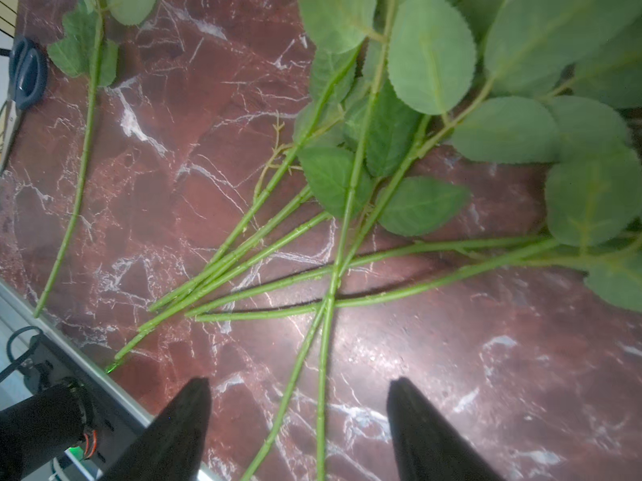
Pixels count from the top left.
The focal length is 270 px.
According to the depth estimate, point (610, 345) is 15.6 centimetres from the camera.
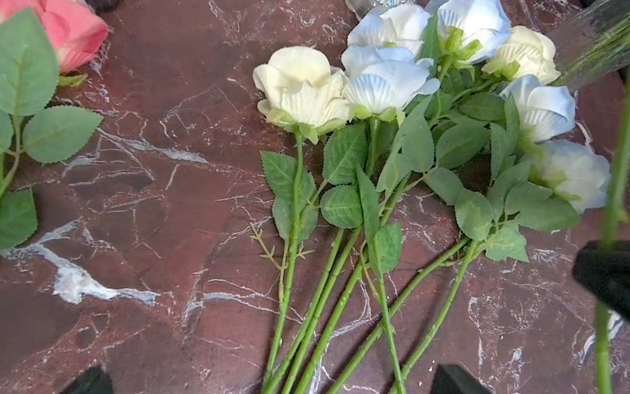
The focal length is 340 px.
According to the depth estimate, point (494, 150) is 33.6 centimetres from the camera.
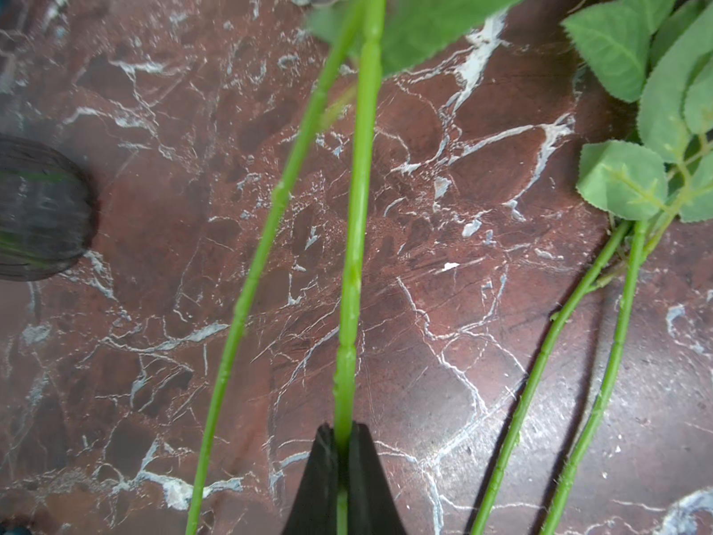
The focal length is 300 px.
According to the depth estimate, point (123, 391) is 23.0 centimetres from the camera.
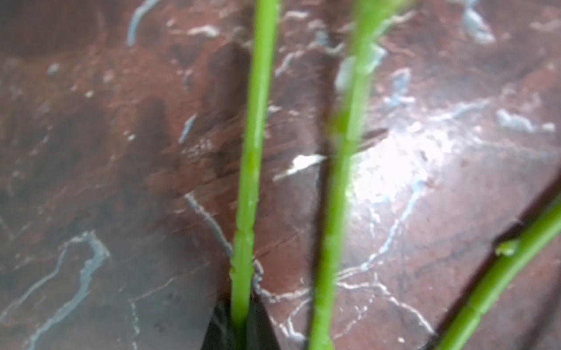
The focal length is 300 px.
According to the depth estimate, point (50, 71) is 6.4 centimetres from the camera.
